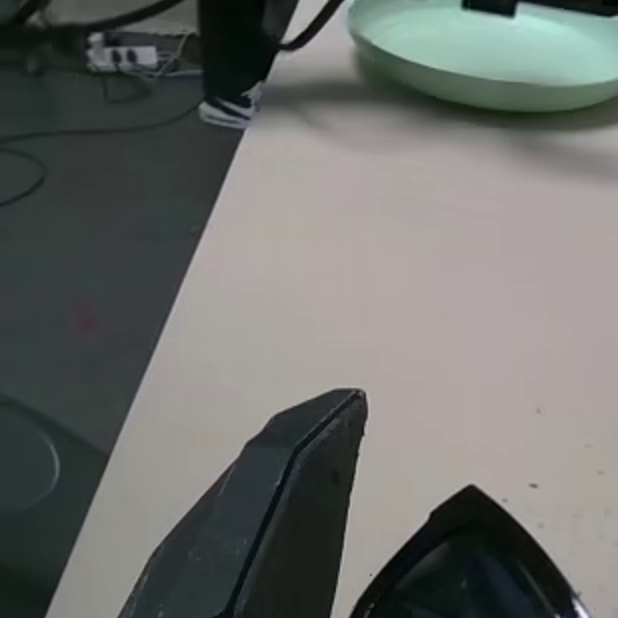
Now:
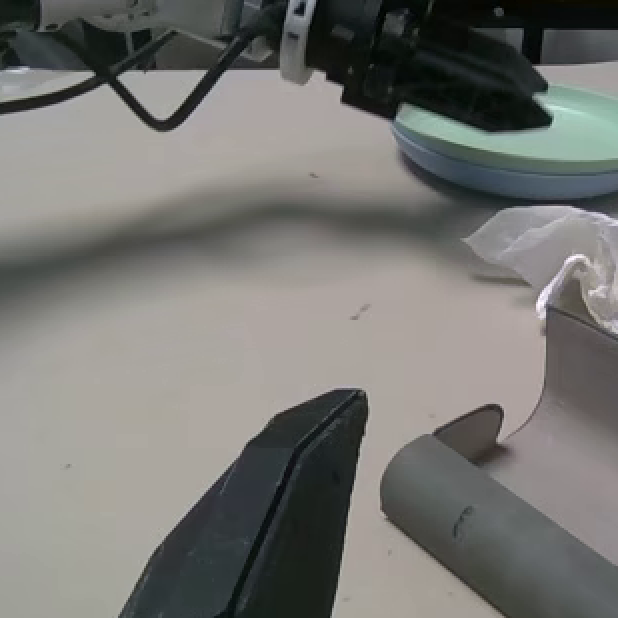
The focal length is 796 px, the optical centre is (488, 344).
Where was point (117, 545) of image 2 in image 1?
[397, 376]
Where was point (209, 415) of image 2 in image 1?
[484, 284]
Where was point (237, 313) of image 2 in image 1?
[514, 200]
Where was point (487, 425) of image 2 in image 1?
out of view
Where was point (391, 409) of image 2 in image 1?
out of view
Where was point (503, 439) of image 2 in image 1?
out of view
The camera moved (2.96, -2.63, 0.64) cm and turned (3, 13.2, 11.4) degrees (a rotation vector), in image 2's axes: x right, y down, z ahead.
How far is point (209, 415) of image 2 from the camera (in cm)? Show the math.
Match in image 1: (484, 284)
Lens distortion: small
Without the rotation = (484, 284) rotated by (-3, -13.2, -11.4) degrees = (290, 345)
Parallax in x = 290 - 209 = 81 px
Pixels from centre = 290 - 488 = -198 px
Depth = (focal length · move right - pixels from centre · move ahead) / parallax = (796 · 2.96 - (-198) · 0.64) / 81 = (2356.16 - (-126.72)) / 81 = 2482.88 / 81 = 30.7 cm
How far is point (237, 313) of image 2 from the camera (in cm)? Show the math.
Match in image 1: (514, 200)
Lens distortion: small
Without the rotation = (514, 200) rotated by (-3, -13.2, -11.4) degrees = (305, 256)
Parallax in x = 305 - 237 = 68 px
Pixels from centre = 305 - 488 = -183 px
Depth = (focal length · move right - pixels from centre · move ahead) / parallax = (796 · 2.96 - (-183) · 0.64) / 68 = (2356.16 - (-117.12)) / 68 = 2473.28 / 68 = 36.4 cm
